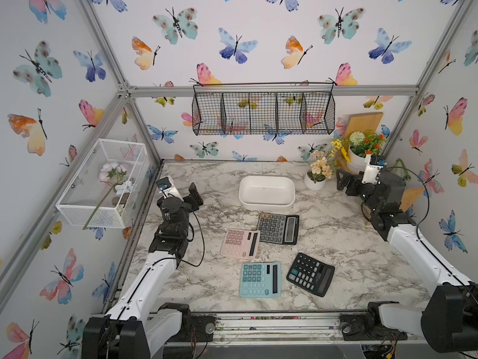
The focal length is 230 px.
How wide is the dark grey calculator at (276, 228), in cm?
17.0
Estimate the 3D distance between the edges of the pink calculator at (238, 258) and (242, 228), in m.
0.117
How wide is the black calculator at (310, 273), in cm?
14.2
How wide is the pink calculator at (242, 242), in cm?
14.4
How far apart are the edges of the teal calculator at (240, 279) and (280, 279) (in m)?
0.143
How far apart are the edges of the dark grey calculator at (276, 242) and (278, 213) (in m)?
0.126
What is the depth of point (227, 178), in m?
1.164
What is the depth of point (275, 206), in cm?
98.6
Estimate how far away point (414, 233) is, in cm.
55.1
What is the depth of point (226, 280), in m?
0.856
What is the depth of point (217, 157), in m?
1.248
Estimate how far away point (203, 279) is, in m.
0.854
